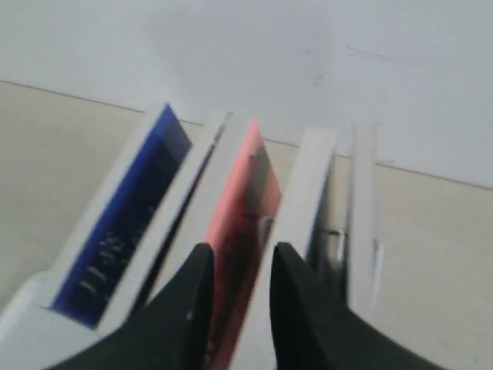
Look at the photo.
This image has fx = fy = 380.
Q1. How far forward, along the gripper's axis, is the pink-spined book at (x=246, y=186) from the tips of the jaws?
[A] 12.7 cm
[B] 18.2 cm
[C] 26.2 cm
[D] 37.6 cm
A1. A

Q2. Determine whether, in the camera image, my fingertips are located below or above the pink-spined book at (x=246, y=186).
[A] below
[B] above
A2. A

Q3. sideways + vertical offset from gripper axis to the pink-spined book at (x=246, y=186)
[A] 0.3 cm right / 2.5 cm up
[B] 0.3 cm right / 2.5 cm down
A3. B

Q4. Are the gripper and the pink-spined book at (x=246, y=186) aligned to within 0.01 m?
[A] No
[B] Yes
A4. A

